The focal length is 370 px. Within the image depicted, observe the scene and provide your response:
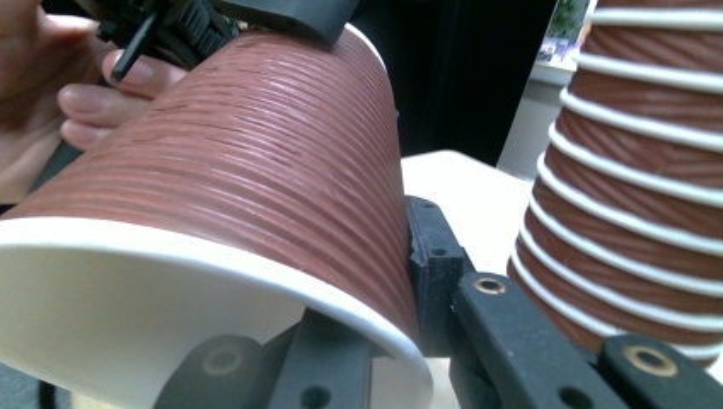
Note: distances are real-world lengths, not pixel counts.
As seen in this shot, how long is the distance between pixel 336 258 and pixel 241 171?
0.072 feet

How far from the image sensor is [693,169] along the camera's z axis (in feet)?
0.35

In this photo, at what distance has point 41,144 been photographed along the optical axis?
0.556ft

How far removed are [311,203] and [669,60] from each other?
0.11 meters

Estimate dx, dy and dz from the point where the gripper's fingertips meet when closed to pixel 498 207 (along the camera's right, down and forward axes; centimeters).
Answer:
(18.1, -0.2, 39.9)

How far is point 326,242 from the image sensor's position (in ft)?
0.21

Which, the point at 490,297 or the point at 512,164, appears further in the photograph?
the point at 512,164

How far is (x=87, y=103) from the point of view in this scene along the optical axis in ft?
0.48

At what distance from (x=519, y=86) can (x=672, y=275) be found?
134.7 centimetres

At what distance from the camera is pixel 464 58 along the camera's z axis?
117.6 centimetres

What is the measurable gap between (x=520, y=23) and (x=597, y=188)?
1275mm

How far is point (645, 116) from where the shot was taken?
11.3 cm

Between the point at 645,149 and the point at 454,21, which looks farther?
the point at 454,21

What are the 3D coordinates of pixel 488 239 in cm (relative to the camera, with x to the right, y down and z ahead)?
(14.9, 4.1, 43.4)

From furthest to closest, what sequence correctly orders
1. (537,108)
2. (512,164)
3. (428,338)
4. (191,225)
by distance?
(512,164), (537,108), (428,338), (191,225)

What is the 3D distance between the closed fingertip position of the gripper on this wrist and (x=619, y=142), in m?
0.08

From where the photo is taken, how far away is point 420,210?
0.10 meters

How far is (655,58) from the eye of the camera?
110 mm

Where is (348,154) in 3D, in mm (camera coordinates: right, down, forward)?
(-3, -11, 82)

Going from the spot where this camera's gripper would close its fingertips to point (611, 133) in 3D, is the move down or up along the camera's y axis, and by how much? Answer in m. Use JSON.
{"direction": "up", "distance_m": 0.030}

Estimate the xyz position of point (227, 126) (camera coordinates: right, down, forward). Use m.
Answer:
(-0.025, -0.015, 0.070)

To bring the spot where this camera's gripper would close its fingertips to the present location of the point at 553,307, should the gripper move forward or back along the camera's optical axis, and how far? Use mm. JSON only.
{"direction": "forward", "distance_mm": 31}

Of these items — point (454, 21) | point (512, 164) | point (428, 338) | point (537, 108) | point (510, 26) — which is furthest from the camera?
point (512, 164)

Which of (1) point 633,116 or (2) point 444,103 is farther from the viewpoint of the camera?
(2) point 444,103

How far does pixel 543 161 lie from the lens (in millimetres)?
162

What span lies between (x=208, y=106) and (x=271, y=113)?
0.01 meters
